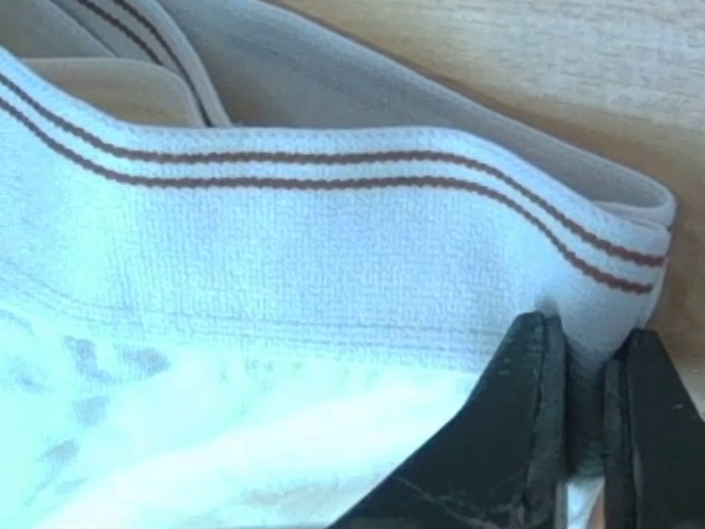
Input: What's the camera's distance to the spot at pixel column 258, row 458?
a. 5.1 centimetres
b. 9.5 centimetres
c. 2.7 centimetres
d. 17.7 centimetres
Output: d
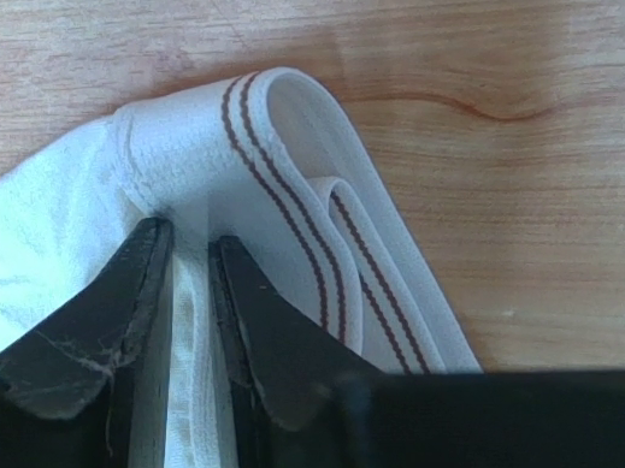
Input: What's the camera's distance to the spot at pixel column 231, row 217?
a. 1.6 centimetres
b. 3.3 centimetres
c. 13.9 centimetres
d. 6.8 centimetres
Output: c
